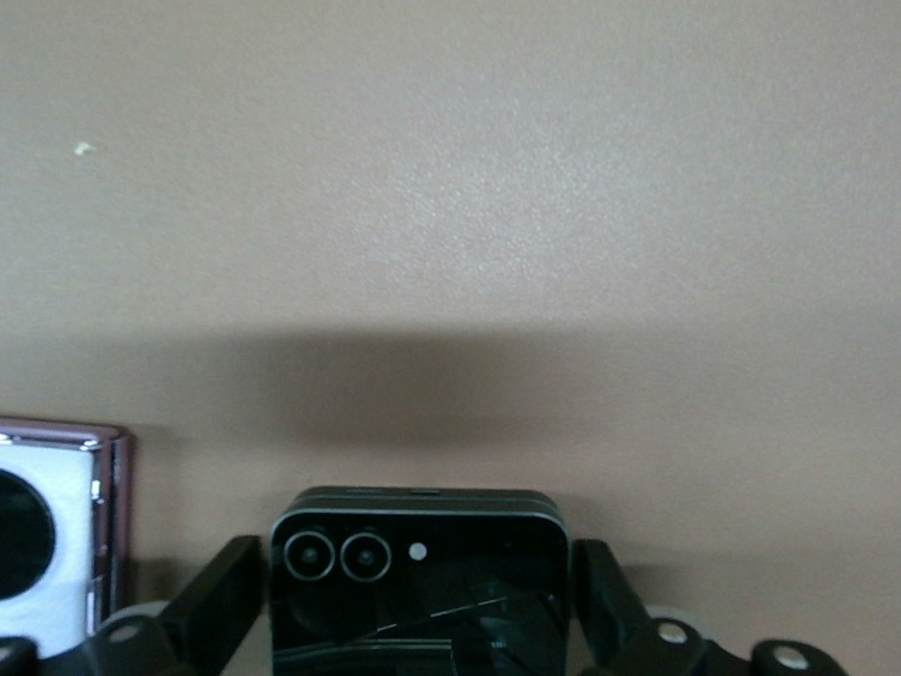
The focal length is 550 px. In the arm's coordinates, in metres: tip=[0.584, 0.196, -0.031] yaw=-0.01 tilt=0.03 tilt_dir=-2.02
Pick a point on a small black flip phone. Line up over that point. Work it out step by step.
Small black flip phone: pixel (423, 590)
Where the gripper would land: (420, 550)
Gap right in the picture ≈ 0.004 m
Gap up in the picture ≈ 0.008 m, after correcting for the viewing angle (in raw pixels, the point is below the landing spot)
Picture right, in the arm's axes = (cos(yaw), sin(yaw)) = (cos(-0.01), sin(-0.01)) = (1.000, -0.010)
Picture up, in the arm's axes = (-sin(yaw), cos(yaw)) = (0.010, 1.000)
Move = gap right × picture right + gap up × picture up = 0.004 × (1.000, -0.010) + 0.008 × (0.010, 1.000) = (0.004, 0.008) m
Target = tip + move = (0.584, 0.196) + (0.004, 0.008) = (0.588, 0.204) m
Length of the move = √(0.004² + 0.008²) = 0.009 m
Lined up to begin with (within 0.02 m)? 0.009 < 0.02, so yes
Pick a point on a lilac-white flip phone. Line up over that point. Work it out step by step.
Lilac-white flip phone: pixel (49, 521)
Where the gripper would land: (420, 550)
Gap right in the picture ≈ -0.082 m
Gap up in the picture ≈ 0.027 m
Picture right, in the arm's axes = (cos(yaw), sin(yaw)) = (cos(-0.01), sin(-0.01)) = (1.000, -0.010)
Picture up, in the arm's axes = (-sin(yaw), cos(yaw)) = (0.010, 1.000)
Move = gap right × picture right + gap up × picture up = -0.082 × (1.000, -0.010) + 0.027 × (0.010, 1.000) = (-0.082, 0.028) m
Target = tip + move = (0.584, 0.196) + (-0.082, 0.028) = (0.502, 0.224) m
Length of the move = √((-0.082)² + 0.028²) = 0.087 m
Lined up to begin with (within 0.02 m)? 0.087 ≥ 0.02, so no
